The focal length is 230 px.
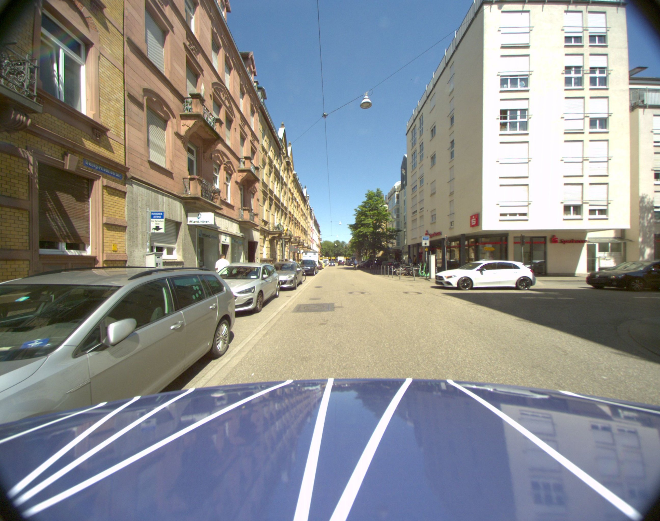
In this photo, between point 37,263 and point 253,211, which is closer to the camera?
point 37,263

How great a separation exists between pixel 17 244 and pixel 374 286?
13.0 m

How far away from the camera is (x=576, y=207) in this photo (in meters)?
15.3

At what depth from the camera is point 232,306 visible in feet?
18.9

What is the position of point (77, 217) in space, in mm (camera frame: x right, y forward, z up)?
(-6531, 5968, 1178)

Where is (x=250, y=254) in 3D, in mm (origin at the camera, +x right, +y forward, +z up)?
(-6954, 19842, 730)

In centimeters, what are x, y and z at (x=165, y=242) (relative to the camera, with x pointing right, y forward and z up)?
(-671, 939, 85)

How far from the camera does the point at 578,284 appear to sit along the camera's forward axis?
1415cm

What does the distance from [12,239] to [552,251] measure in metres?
25.9

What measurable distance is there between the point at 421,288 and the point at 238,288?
9.90 meters

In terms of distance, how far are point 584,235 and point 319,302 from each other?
20.7 meters

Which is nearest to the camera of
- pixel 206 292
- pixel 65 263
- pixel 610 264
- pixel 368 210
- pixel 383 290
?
pixel 206 292

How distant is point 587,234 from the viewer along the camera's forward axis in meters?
16.9

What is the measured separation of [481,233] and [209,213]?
18.0m

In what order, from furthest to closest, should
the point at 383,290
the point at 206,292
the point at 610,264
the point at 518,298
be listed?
the point at 610,264 > the point at 383,290 > the point at 518,298 > the point at 206,292

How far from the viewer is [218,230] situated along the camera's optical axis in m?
13.1

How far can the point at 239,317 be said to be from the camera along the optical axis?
5.83m

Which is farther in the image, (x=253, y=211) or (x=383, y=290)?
(x=253, y=211)

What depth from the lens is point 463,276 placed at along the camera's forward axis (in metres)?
10.7

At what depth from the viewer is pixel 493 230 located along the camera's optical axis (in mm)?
14534

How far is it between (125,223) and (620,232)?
2962 centimetres

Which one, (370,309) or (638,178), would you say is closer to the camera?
(370,309)

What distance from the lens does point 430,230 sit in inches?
909
